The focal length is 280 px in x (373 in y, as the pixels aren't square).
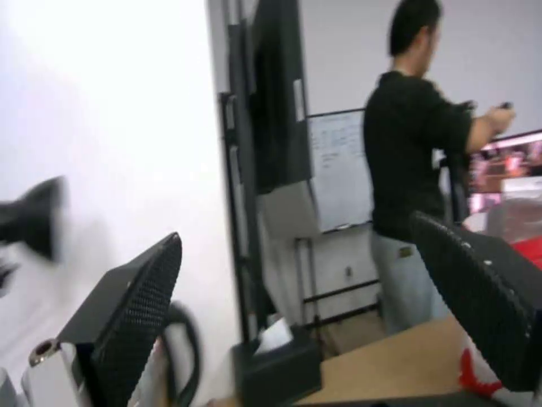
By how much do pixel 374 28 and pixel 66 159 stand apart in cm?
298.7

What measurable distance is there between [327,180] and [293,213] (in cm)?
114.0

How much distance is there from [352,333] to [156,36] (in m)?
2.646

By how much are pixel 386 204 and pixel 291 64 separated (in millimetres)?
747

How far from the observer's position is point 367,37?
9.178 feet

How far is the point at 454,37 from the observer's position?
2.892m

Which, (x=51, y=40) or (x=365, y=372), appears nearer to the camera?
(x=51, y=40)

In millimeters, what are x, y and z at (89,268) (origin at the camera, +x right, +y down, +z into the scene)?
(-397, 102, 598)

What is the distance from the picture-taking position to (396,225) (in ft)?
3.831

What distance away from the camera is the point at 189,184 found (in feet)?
2.172

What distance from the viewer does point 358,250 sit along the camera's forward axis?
3.014 meters

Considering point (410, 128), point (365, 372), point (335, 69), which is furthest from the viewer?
point (335, 69)

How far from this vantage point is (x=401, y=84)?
1.121 m

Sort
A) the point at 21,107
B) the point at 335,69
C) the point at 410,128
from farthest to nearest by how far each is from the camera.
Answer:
the point at 335,69 > the point at 410,128 > the point at 21,107

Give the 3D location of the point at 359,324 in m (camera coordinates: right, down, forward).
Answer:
(0.921, 0.915, 2.848)

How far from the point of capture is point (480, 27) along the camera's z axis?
9.744ft

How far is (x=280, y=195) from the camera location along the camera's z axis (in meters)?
1.765

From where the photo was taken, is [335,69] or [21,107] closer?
[21,107]

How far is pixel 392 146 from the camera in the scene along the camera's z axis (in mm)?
1147

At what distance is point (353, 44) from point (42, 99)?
276.8 cm

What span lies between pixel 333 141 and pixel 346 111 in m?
0.255

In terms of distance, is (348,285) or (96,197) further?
(348,285)

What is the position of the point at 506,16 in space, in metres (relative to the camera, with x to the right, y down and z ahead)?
(2.626, -1.587, 3.041)
